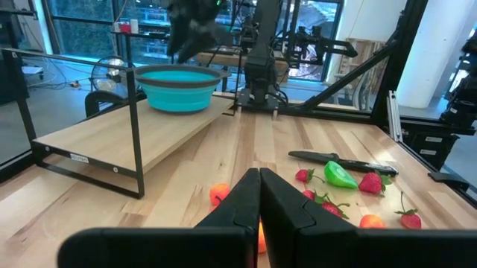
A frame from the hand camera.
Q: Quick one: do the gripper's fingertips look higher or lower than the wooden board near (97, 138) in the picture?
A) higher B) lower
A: B) lower
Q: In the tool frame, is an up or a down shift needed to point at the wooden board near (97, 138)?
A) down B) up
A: A) down
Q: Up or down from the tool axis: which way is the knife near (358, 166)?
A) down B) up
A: A) down
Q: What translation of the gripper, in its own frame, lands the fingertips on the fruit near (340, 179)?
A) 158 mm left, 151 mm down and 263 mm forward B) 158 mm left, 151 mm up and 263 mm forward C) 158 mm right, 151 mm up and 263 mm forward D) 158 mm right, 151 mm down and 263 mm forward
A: D) 158 mm right, 151 mm down and 263 mm forward
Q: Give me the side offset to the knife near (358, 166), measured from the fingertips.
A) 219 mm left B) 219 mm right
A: B) 219 mm right
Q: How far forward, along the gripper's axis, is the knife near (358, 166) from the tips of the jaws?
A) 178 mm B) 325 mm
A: B) 325 mm
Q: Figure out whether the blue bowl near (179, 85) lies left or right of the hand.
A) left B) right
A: A) left
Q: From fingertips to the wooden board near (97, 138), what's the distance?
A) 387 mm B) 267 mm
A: A) 387 mm
